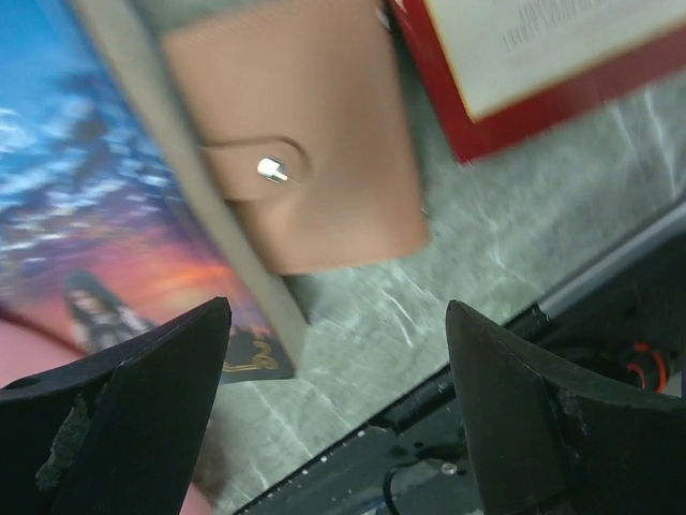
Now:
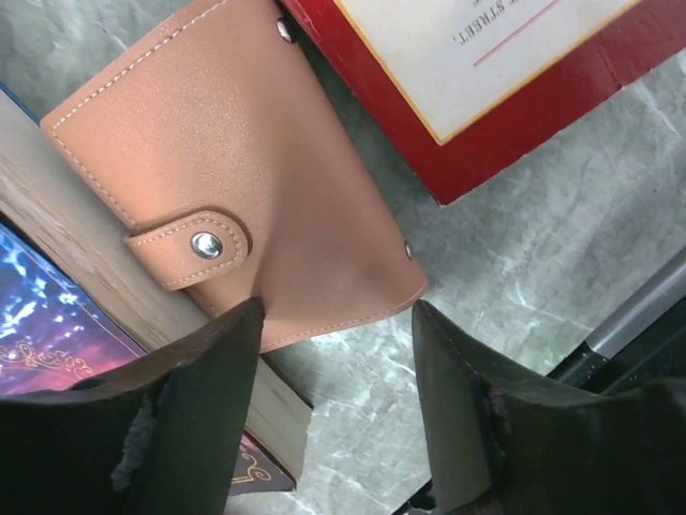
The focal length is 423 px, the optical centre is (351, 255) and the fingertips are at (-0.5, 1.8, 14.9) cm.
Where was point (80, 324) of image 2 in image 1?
[156, 207]
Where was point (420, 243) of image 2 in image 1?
[432, 196]
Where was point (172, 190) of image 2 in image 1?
[254, 119]
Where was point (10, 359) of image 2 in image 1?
[74, 228]
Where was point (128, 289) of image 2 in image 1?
[201, 186]
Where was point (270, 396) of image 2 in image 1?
[281, 307]
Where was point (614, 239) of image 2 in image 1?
[574, 222]
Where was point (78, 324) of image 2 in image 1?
[154, 206]
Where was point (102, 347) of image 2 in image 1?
[165, 230]
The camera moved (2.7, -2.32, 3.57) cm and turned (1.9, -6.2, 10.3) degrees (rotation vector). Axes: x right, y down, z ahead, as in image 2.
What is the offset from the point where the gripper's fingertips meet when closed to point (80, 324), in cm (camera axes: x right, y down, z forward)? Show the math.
Same point in image 1: (156, 207)
Lens distortion: small
With the camera's turn undone = (156, 207) rotated by (-1.9, 6.2, -10.3) degrees = (205, 253)
Parallax in x = 205 - 80 = 125 px
Pixels from centre = 205 - 351 = -146 px
Depth = (focal length × move right - pixels from centre × move ahead) / parallax = (423 × 2.7 - (-146) × 3.57) / 125 = (1142.1 - (-521.22)) / 125 = 1663.32 / 125 = 13.3 cm
Right of the camera = (x - centre x) × depth / focal length = (80 - 351) × 13.3 / 423 = -8.5 cm
Down from the camera = (y - centre y) × depth / focal length = (324 - 255) × 13.3 / 423 = 2.2 cm
Offset = (right, down, depth) - fingertips = (-8.5, 2.2, 13.3) - (-0.5, 1.8, 14.9) = (-8.0, 0.4, -1.6) cm
Between the fingers? no
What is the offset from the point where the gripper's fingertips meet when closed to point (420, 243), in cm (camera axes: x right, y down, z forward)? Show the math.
Same point in image 1: (432, 196)
Lens distortion: small
With the camera's turn undone = (432, 196) rotated by (-1.9, 6.2, -10.3) degrees = (469, 191)
Parallax in y = 191 - 243 = -52 px
Pixels from centre = 191 - 255 = -64 px
Depth = (focal length × move down - pixels from centre × move ahead) / parallax = (423 × (-2.32) - (-64) × 3.57) / (-52) = (-981.36 - (-228.48)) / (-52) = -752.88 / (-52) = 14.5 cm
Right of the camera = (x - centre x) × depth / focal length = (420 - 351) × 14.5 / 423 = 2.4 cm
Down from the camera = (y - centre y) × depth / focal length = (243 - 255) × 14.5 / 423 = -0.4 cm
Offset = (right, down, depth) - fingertips = (2.4, -0.4, 14.5) - (-0.5, 1.8, 14.9) = (2.9, -2.2, -0.4) cm
Between the fingers? maybe
